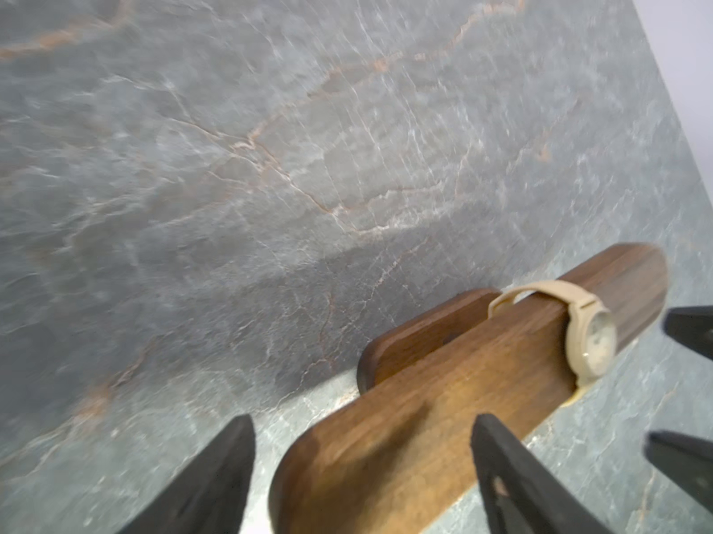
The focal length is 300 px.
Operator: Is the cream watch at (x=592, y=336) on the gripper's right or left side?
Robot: I'd say right.
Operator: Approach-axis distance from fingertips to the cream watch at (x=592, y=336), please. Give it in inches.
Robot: About 1.9 inches, forward only.
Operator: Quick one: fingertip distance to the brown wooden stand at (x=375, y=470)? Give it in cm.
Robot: Approximately 1.6 centimetres.
